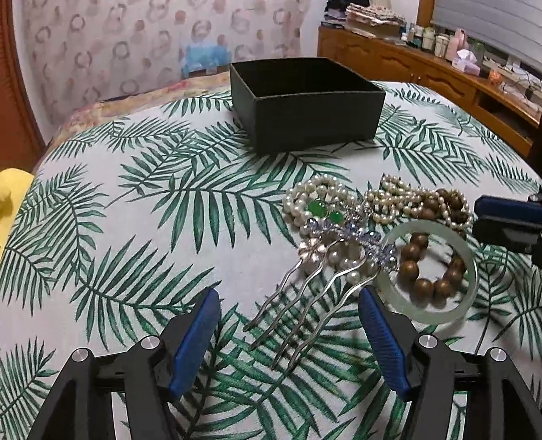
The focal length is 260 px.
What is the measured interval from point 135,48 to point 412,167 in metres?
2.071

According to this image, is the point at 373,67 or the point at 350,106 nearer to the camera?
the point at 350,106

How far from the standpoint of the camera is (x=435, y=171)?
0.218 meters

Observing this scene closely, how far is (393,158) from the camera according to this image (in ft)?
0.755

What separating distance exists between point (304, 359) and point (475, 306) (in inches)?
4.77

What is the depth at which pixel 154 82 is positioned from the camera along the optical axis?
1684mm

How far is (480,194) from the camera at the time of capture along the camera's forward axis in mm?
199

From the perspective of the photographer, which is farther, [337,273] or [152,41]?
[152,41]

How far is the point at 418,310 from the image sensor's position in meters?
0.117

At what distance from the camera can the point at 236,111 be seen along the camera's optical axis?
27.5cm

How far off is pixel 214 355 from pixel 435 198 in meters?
0.187

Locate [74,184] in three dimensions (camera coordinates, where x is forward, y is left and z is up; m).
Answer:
(0.214, 0.207, 0.037)

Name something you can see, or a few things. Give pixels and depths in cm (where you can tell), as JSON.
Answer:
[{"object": "silver hair comb", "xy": [319, 295], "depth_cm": 14.2}, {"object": "black box", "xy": [315, 115], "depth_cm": 20.9}, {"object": "brown bead bracelet", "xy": [410, 251]}, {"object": "wooden sideboard", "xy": [417, 63], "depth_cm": 109.8}, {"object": "leaf-print tablecloth", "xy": [122, 232], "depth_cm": 17.3}, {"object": "pale green bangle", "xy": [431, 314]}]

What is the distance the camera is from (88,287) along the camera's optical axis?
0.141 meters

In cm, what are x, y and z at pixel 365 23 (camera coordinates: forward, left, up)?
(131.2, -61.2, 135.4)

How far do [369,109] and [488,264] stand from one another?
0.571 ft

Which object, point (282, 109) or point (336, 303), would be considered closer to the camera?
point (336, 303)

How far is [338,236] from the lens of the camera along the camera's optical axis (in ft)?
0.482
